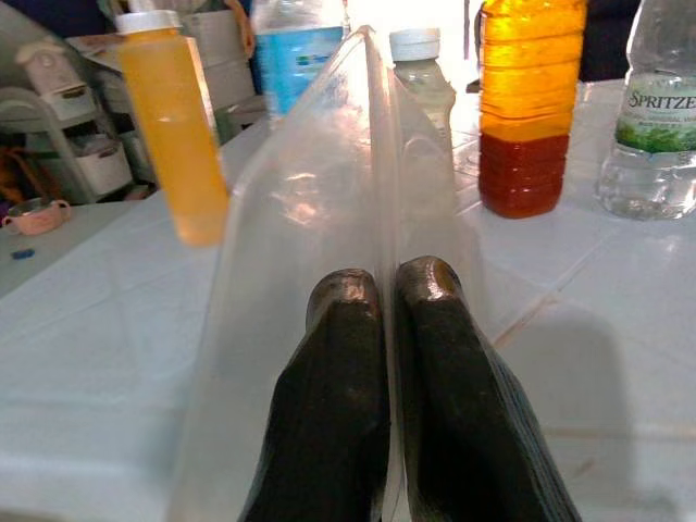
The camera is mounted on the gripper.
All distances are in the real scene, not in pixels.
Could you work out the distance between the spot at [107, 235] and the spot at [533, 352]? No need to be exact. Write numbers in words.
=> Thirty-five centimetres.
Which is farther out, the spot at [136, 307] or the spot at [107, 235]?
=> The spot at [107, 235].
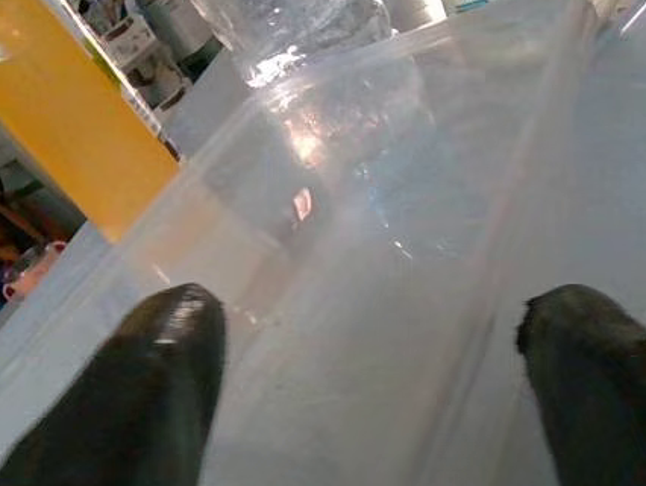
Could you work out the distance between the spot at [184, 327] and the spot at [605, 381]? No need to be exact. Write numbers in words.
=> Six centimetres.
Which is farther out, the spot at [103, 87] or the spot at [290, 351]?
=> The spot at [103, 87].
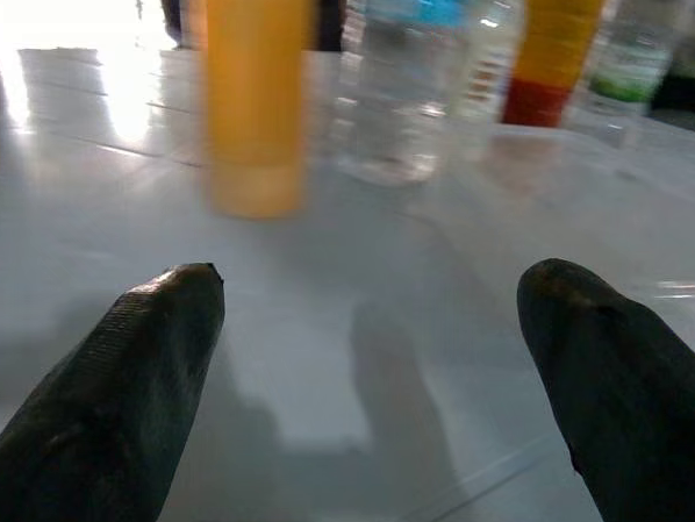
Could you work out the distance between the yellow bottle at [253, 90] and the spot at [429, 7]? No need to be exact. Write numbers in words.
=> Eleven centimetres.
Which is farther out, the yellow bottle at [253, 90] or the spot at [92, 127]?
=> The spot at [92, 127].
